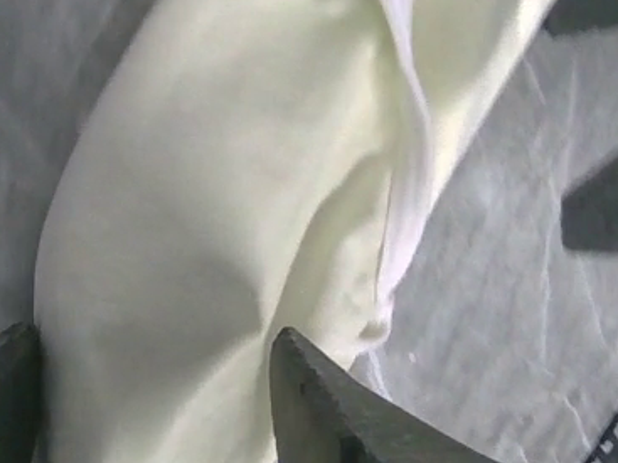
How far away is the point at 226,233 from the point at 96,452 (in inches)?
1.95

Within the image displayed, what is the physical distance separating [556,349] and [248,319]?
0.140 metres

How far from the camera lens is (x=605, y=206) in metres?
0.131

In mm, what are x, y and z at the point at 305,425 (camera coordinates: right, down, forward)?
(-1, 28, 105)

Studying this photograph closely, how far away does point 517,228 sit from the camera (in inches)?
8.68

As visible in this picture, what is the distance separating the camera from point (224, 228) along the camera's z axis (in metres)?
0.140

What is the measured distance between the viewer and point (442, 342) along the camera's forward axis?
0.714 feet

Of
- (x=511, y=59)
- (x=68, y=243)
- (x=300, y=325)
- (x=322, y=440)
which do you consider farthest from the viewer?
(x=511, y=59)

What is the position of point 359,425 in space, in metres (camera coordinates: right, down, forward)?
(0.006, 0.024, 0.092)

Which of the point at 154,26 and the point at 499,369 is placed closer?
the point at 154,26

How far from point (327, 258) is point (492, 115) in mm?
73

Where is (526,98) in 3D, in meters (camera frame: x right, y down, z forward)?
(0.056, -0.035, 0.207)

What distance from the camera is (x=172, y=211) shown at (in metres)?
0.137

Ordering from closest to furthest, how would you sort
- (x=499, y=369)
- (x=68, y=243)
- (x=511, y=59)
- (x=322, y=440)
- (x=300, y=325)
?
1. (x=322, y=440)
2. (x=68, y=243)
3. (x=300, y=325)
4. (x=511, y=59)
5. (x=499, y=369)

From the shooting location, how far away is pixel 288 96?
143mm

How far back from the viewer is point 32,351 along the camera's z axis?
0.130 metres

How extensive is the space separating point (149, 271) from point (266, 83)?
4.3 centimetres

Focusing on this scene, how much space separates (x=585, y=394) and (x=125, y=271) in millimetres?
190

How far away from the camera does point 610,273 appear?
253mm

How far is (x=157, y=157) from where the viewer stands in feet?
0.443

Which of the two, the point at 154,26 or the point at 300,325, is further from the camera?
the point at 300,325

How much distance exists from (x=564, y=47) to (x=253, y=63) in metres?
0.106

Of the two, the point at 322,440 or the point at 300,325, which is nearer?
the point at 322,440
